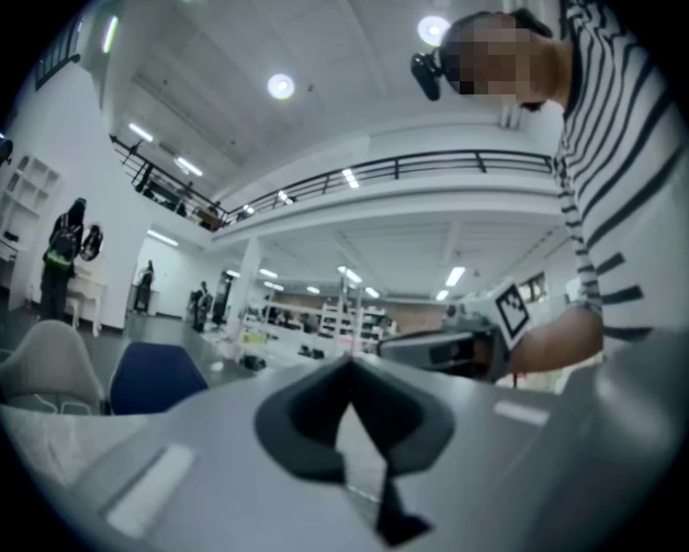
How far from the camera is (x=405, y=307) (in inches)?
266.04

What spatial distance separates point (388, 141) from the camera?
9.042 ft

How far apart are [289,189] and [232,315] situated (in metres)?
3.018

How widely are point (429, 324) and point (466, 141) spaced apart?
6239mm

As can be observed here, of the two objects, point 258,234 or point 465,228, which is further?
point 258,234

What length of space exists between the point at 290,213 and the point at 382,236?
164.2 centimetres

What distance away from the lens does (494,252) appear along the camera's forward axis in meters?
2.602

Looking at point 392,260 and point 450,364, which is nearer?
point 450,364

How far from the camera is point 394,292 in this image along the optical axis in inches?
267.88

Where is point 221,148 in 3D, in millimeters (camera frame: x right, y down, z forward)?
(-4404, -4527, 4186)

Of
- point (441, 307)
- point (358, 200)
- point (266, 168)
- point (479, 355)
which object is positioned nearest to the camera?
point (479, 355)

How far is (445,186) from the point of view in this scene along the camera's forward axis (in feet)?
5.117

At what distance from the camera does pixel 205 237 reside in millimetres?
3918

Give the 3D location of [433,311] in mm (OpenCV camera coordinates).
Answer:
(3715, 1468, 6281)

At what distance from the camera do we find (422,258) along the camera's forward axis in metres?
3.379

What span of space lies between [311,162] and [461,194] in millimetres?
5283

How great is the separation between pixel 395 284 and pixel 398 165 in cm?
413.6

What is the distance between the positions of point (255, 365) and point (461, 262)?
4628 mm

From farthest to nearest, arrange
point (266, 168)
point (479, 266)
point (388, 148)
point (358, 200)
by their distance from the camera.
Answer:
point (266, 168) → point (479, 266) → point (388, 148) → point (358, 200)

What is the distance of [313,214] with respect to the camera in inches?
93.41

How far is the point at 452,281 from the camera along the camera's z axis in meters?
3.400

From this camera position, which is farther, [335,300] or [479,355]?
[335,300]

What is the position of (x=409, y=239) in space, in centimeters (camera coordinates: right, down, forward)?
(117.1, -65.2, 280.5)
